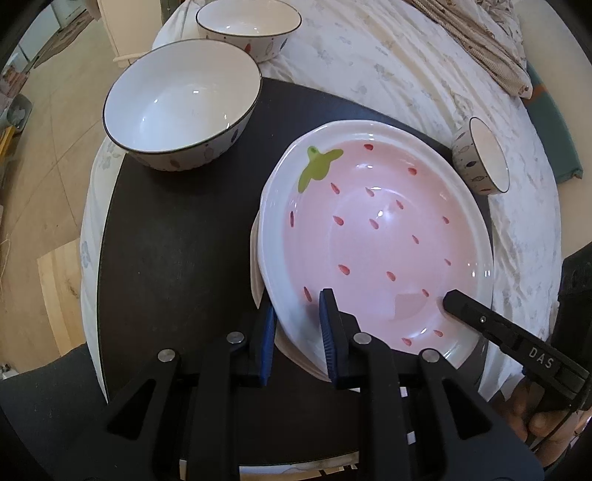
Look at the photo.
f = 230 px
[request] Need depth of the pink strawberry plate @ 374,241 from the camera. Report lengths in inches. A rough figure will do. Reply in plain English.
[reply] The picture puts the pink strawberry plate @ 374,241 at a depth of 6 inches.
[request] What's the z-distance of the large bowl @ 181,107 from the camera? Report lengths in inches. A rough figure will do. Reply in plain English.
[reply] Along the camera's viewing axis, the large bowl @ 181,107 is 6 inches out.
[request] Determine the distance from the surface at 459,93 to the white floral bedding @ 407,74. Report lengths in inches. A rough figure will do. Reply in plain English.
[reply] The vector from the surface at 459,93 to the white floral bedding @ 407,74 has a length of 6 inches.
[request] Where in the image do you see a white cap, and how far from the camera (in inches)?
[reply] I can't answer that: there isn't a white cap in the photo.
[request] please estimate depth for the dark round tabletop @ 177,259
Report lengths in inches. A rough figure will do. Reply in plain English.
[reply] The picture puts the dark round tabletop @ 177,259 at a depth of 6 inches.
